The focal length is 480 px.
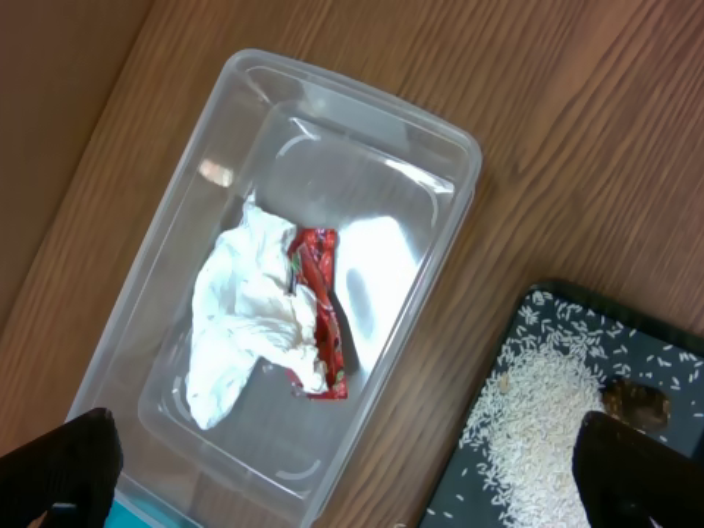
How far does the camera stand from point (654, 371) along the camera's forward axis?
0.348m

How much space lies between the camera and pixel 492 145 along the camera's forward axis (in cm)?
38.3

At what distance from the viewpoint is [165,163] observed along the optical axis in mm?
442

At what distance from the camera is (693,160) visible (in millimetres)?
353

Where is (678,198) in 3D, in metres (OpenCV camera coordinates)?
(0.242, -0.049, 0.354)

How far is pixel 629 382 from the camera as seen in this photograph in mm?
351

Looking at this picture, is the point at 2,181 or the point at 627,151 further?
the point at 2,181

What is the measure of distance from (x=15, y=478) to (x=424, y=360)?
0.341 m

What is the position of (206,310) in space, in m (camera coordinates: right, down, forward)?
(-0.122, 0.039, 0.396)

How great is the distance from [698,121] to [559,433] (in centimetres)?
25.5

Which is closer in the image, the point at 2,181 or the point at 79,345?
the point at 2,181

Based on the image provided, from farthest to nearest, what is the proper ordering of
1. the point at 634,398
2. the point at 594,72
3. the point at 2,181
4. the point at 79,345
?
the point at 79,345 > the point at 2,181 > the point at 594,72 > the point at 634,398

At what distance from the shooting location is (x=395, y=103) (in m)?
0.295

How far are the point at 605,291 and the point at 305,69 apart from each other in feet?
0.890

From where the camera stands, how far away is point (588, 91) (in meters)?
0.370

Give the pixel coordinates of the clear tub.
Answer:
[437,162]

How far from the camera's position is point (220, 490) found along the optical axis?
16.36 inches

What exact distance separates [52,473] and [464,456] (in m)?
0.350
